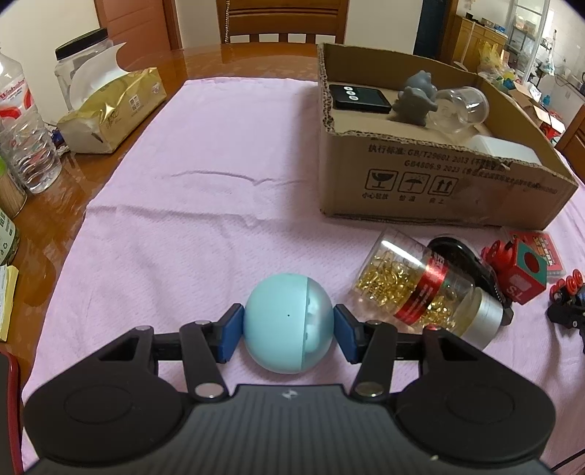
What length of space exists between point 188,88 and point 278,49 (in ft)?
0.78

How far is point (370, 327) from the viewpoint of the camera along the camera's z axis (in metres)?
0.11

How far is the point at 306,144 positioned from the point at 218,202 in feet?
0.35

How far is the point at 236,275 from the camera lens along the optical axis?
0.588 feet

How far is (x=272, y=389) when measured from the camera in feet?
0.20

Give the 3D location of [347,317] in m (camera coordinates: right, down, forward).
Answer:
(0.027, 0.033, 0.123)

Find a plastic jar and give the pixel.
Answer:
(79, 54)

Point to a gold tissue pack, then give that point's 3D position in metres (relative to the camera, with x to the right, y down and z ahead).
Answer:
(109, 109), at (-0.206, -0.157, 0.234)

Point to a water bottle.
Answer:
[22, 128]

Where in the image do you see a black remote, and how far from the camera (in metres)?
(360, 98), 0.274 metres

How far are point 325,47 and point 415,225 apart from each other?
26.1 cm

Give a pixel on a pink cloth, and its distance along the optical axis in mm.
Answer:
(200, 204), 212 mm

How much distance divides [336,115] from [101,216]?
25.7cm

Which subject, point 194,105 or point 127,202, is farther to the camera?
point 194,105

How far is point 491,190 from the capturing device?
0.16 m

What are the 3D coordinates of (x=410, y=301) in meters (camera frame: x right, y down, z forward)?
(0.065, 0.030, 0.135)

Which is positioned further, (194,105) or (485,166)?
(194,105)

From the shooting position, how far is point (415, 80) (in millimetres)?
247

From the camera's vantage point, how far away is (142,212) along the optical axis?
0.681 feet

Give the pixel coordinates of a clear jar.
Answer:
(460,109)

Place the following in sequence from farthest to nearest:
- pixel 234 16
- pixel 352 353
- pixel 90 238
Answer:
pixel 234 16 → pixel 90 238 → pixel 352 353

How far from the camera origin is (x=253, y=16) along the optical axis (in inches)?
22.65

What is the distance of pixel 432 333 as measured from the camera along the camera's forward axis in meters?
0.09
